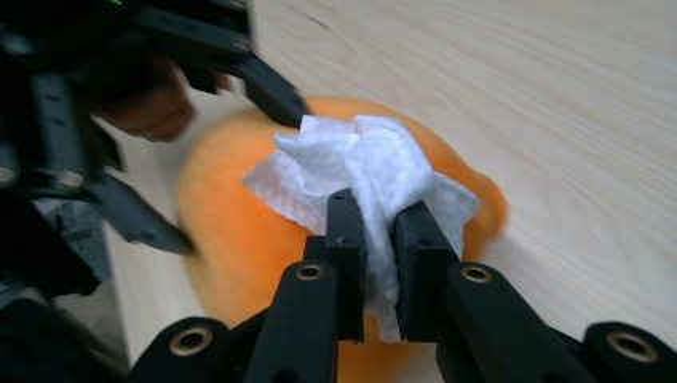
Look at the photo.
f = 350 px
* **range to the point at x=64, y=133 (inches):** 5.0
* **viewer distance to the point at x=189, y=112 (inches):** 8.3
* **the point at x=198, y=29 z-depth (inches):** 5.7
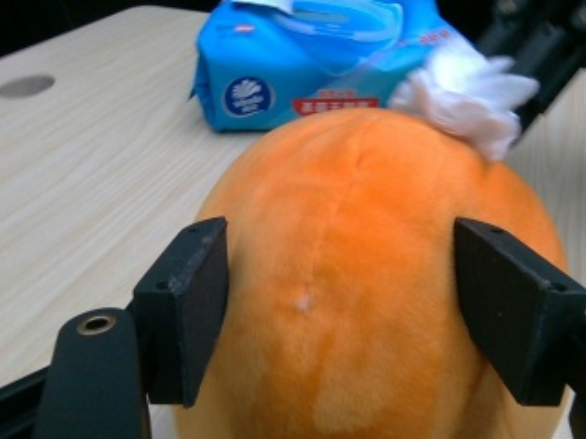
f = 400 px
* **range to the point at x=341, y=32 (inches):** 11.0
* **viewer distance to the point at x=504, y=299 (inches):** 2.9
* **the point at x=301, y=149 z-depth (inches):** 4.2
